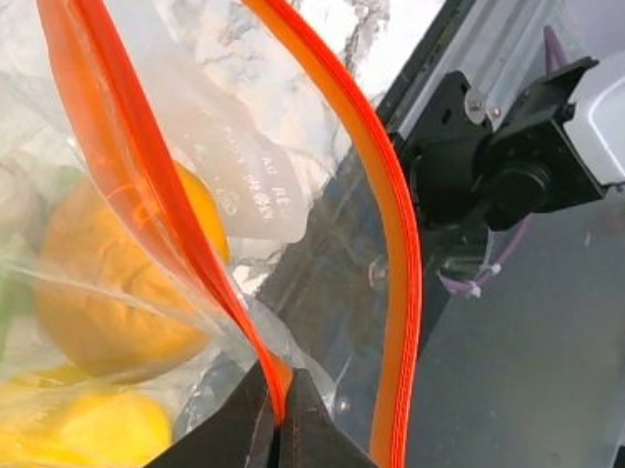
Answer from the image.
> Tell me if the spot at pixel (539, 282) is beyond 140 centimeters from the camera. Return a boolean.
false
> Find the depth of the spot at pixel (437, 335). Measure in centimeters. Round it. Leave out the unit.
52
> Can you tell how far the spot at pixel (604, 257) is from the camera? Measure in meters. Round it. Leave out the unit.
0.73
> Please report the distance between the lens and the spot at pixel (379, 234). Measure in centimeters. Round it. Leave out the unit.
47
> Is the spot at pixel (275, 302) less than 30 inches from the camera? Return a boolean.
true
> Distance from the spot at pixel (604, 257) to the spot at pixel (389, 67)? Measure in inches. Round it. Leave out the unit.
15
